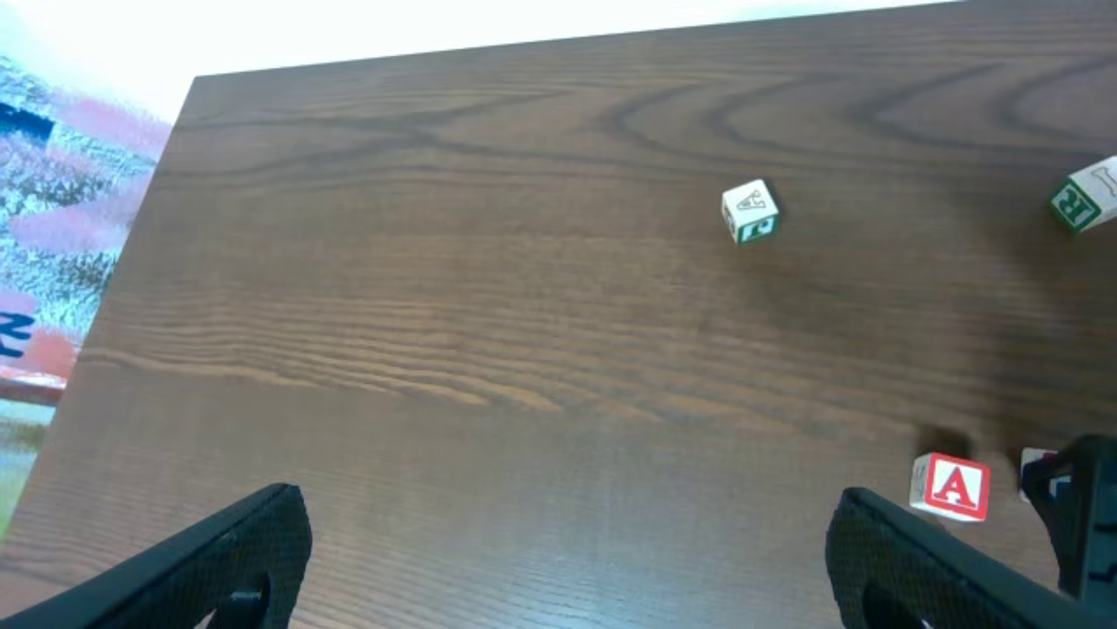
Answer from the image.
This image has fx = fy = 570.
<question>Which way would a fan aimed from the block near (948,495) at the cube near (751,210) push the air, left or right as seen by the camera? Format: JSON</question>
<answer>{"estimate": "left"}</answer>
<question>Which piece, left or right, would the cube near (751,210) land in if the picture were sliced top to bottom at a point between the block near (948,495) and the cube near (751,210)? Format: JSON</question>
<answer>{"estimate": "left"}</answer>
